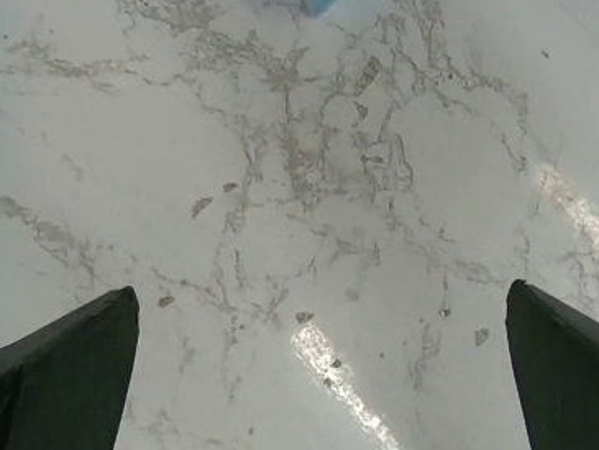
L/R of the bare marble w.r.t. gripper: right
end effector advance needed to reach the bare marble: 21 cm
